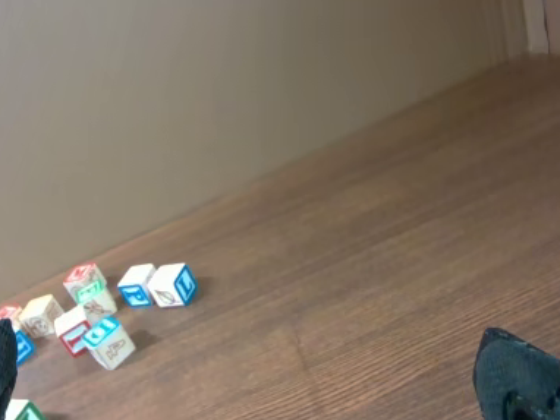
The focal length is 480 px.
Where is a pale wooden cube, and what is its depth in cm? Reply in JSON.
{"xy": [40, 313], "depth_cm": 49.8}
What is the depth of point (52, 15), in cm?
53.7
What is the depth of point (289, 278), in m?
0.433
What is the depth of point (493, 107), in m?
0.575
